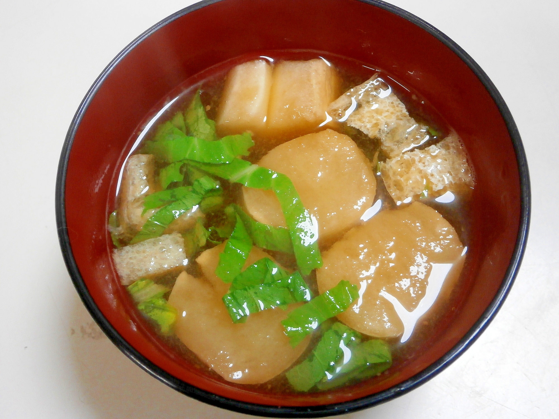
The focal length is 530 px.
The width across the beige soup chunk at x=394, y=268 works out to 0.038 m.
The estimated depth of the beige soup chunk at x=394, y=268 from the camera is 0.139 m.
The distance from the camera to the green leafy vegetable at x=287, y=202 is 0.139 m.
